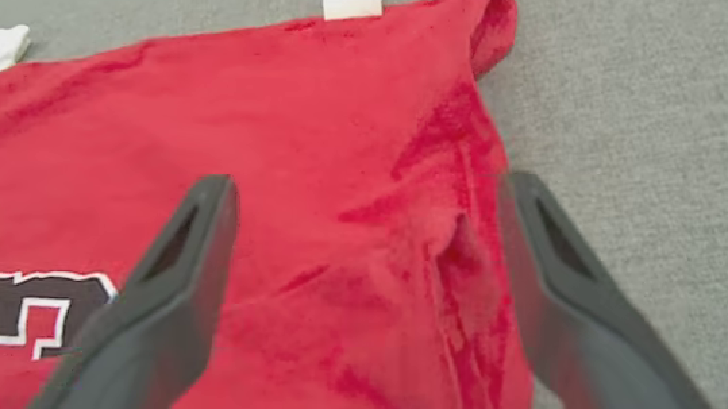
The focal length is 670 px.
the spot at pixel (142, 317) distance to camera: 0.080 meters
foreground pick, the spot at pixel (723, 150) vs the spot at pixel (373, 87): the spot at pixel (723, 150)
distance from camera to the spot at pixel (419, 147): 0.226 meters
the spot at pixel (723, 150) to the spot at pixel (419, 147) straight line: 0.094 meters
